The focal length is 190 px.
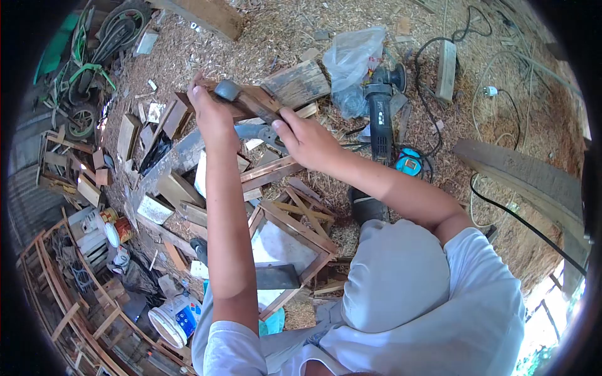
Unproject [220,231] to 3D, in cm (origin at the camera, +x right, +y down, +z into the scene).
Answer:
(-12.5, 5.7, 26.8)

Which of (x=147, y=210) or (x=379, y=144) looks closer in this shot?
(x=379, y=144)

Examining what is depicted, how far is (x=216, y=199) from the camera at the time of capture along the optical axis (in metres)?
0.264

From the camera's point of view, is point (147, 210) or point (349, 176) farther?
point (147, 210)

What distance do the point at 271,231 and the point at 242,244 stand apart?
0.150m

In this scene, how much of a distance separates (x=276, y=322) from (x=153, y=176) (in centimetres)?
89.6

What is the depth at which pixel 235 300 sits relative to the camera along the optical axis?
10.81 inches

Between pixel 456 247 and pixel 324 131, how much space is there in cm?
27.3

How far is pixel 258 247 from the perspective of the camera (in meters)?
0.460

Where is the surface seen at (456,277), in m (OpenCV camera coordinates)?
(0.155, 0.085, 0.137)

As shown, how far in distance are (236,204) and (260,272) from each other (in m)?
0.249

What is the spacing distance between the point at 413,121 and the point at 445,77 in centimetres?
17.9

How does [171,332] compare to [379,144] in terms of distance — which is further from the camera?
[171,332]

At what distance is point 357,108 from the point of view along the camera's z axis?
0.484 m

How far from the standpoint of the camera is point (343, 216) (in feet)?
2.107

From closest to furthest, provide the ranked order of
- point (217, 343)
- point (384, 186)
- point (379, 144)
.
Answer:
1. point (217, 343)
2. point (384, 186)
3. point (379, 144)

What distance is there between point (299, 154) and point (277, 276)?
0.972ft

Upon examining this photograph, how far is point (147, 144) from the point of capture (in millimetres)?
644

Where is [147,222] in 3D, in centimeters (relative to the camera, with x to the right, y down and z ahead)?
(-96.5, 17.8, 88.5)

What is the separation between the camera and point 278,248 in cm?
44.5

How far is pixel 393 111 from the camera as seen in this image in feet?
1.578

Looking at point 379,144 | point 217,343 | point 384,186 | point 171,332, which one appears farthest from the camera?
point 171,332

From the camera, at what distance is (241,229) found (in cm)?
28.8
